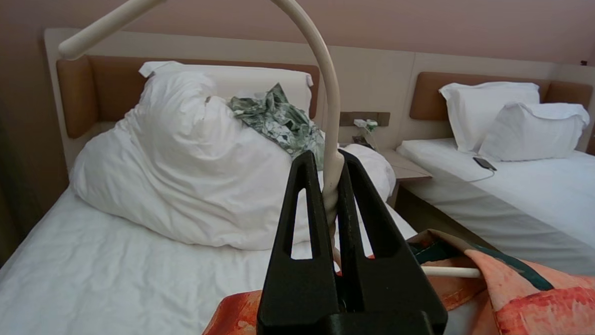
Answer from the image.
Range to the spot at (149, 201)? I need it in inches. Approximately 37.1 in.
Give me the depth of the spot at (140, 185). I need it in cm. Approximately 95.8 cm.
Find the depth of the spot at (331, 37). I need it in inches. Approximately 69.7 in.
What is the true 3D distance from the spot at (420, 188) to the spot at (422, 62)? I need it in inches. Approximately 29.9 in.
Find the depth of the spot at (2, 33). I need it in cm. Approximately 122.7 cm.
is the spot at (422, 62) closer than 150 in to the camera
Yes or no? Yes.
